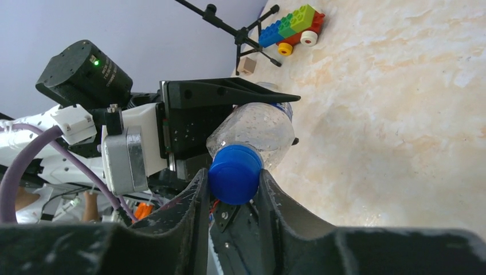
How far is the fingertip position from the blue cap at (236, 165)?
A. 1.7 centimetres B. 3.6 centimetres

A

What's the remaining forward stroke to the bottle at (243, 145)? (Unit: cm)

1.3 centimetres

